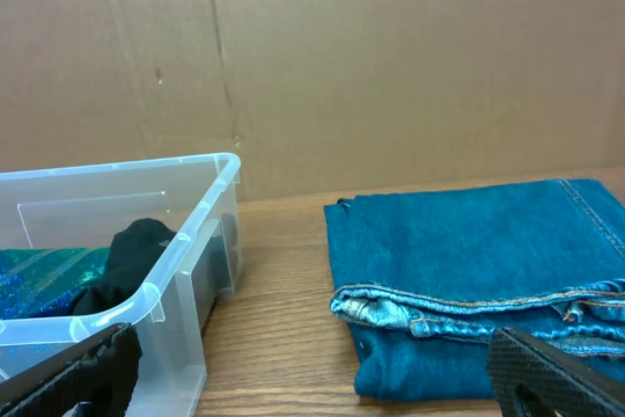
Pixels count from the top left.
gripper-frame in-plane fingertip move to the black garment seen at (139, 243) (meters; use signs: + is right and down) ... (-0.182, 0.126)
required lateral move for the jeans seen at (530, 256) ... right
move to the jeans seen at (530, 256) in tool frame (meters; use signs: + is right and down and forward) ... (0.193, 0.107, 0.214)
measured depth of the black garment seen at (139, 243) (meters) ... 0.390
